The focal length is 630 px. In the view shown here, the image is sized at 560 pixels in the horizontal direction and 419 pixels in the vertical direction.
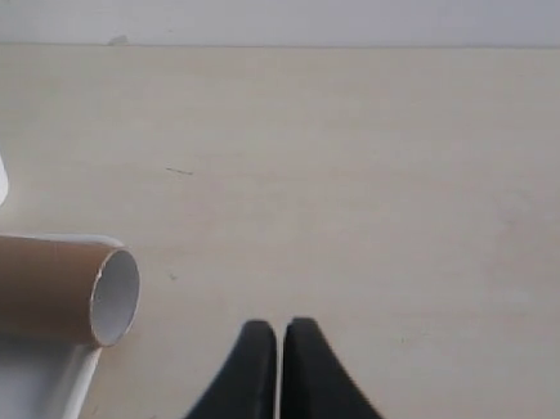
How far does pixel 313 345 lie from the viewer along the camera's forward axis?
0.347ft

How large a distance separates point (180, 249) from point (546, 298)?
8.70 inches

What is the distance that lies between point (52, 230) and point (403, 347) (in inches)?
9.49

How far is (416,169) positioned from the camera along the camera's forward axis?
47.2 cm

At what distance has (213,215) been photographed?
435mm

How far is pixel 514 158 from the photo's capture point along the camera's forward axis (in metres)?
0.48

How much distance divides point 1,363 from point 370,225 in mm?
232

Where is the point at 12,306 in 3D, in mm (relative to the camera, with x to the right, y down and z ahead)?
(-126, 46, 304)

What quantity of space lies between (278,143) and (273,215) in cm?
9.4

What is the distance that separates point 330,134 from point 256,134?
6.0 centimetres

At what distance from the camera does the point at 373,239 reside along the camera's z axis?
409 mm

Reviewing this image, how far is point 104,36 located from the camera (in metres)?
0.66

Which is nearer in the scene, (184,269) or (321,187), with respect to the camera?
(184,269)

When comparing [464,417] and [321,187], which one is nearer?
[464,417]

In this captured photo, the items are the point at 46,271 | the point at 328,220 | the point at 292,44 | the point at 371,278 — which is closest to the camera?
the point at 46,271

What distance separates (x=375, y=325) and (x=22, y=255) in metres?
0.19

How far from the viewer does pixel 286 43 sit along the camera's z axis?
65.2 centimetres

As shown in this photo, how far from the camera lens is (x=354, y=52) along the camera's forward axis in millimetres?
647

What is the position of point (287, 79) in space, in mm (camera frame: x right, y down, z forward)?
(7, -124, 600)

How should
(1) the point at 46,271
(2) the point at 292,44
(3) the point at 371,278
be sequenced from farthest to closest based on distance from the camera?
(2) the point at 292,44 → (3) the point at 371,278 → (1) the point at 46,271

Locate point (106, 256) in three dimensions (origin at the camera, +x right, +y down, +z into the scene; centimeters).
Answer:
(-8.4, 2.3, 30.7)

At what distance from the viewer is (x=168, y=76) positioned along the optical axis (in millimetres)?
611
